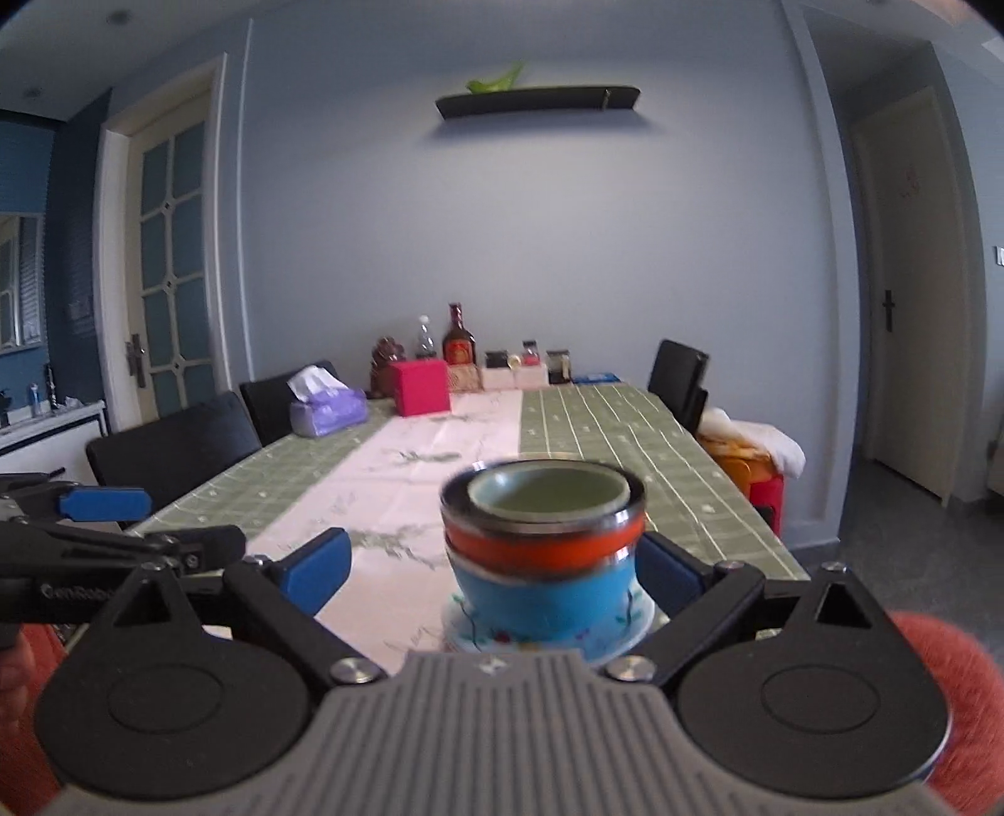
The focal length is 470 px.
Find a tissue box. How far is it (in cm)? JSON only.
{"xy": [420, 381], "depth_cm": 108.1}
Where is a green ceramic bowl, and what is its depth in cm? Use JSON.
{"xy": [531, 491], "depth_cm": 31.8}
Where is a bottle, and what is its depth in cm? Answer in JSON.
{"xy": [458, 344], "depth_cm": 137.2}
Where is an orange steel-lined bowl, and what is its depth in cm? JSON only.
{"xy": [510, 548], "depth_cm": 24.5}
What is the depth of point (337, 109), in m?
1.278
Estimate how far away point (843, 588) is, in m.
0.069
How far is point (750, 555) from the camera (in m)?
0.377
